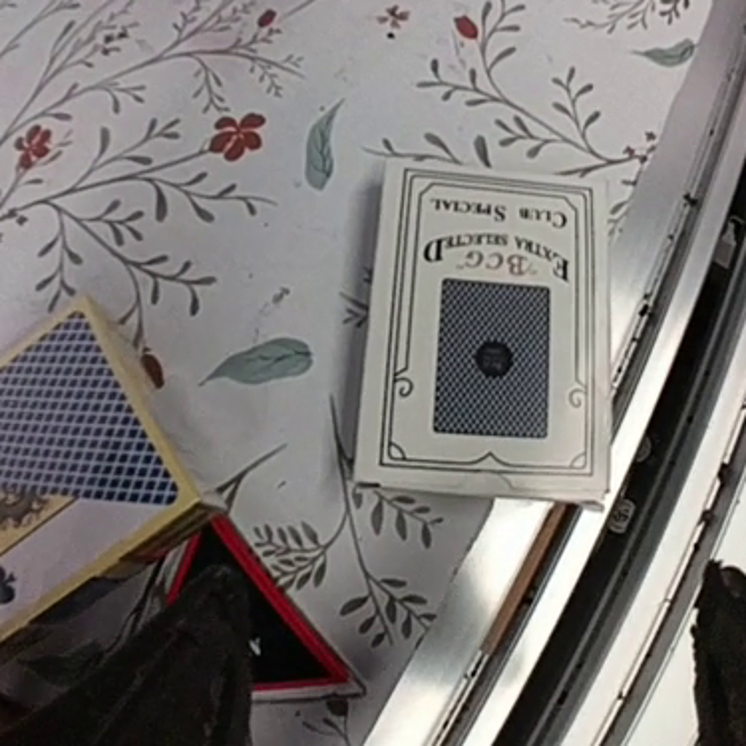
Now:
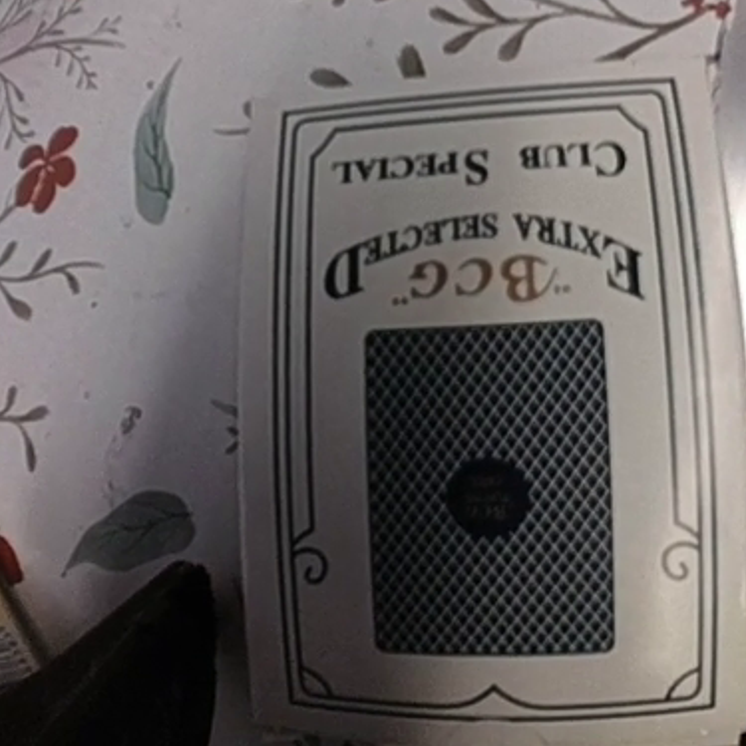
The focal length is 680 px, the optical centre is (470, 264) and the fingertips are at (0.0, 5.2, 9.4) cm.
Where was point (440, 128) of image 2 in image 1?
[484, 192]
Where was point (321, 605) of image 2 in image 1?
[406, 407]
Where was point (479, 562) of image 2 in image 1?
[487, 388]
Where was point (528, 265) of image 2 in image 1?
[519, 259]
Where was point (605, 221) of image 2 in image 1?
[554, 246]
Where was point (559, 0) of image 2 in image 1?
[562, 134]
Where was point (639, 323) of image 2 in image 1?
[565, 292]
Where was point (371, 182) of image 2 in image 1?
[449, 211]
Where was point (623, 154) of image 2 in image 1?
[565, 219]
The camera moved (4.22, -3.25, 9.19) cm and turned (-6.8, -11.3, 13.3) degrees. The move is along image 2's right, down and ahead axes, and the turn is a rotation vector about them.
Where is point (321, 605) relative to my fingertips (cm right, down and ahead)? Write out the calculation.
In image 1: (406, 407)
Lens distortion: too large to triangulate
Depth by eye ≈ 7.4 cm
Right of the camera ≈ -1.8 cm
Down from the camera ≈ 4.2 cm
From the fingertips = (right, down, depth) - fingertips = (-1.8, 4.2, 7.4) - (0.0, 5.2, 9.4) = (-1.8, -1.0, -2.0) cm
Would the fingertips close on that exact spot? maybe
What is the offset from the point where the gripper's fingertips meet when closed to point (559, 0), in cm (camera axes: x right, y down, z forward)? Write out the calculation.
In image 1: (562, 134)
Lens distortion: noticeable, but triangulation still works here
With the camera's turn undone = (562, 134) rotated by (6.8, 11.3, -13.3) degrees = (663, 5)
Parallax in x = 663 - 559 = 104 px
Pixels from centre = 663 - 470 = 193 px
Depth = (focal length * move right - pixels from centre * move ahead) / parallax = (680 * 4.22 - 193 * 9.19) / 104 = (2869.6 - 1773.67) / 104 = 1095.93 / 104 = 10.5 cm
Right of the camera ≈ 1.5 cm
Down from the camera ≈ -4.4 cm
From the fingertips = (right, down, depth) - fingertips = (1.5, -4.4, 10.5) - (0.0, 5.2, 9.4) = (1.5, -9.6, 1.1) cm
Would the fingertips close on that exact spot? no
